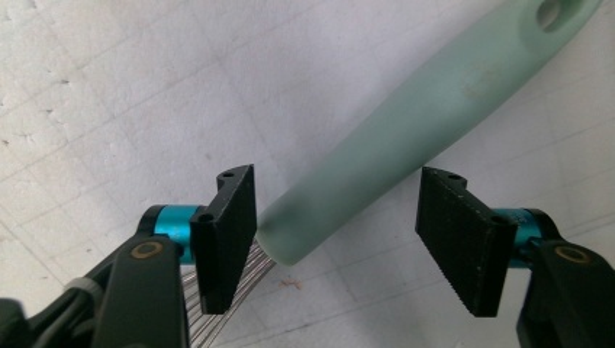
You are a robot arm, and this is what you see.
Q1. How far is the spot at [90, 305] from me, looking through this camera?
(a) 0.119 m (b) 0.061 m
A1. b

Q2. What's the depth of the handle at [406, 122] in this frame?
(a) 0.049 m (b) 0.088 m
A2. b

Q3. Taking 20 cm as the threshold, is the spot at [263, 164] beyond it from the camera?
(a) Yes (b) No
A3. b

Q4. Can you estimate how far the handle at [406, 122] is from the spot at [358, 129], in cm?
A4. 1.3 cm

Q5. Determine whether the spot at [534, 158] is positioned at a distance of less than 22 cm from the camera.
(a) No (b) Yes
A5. b

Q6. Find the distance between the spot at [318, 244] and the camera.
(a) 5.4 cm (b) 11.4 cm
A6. b

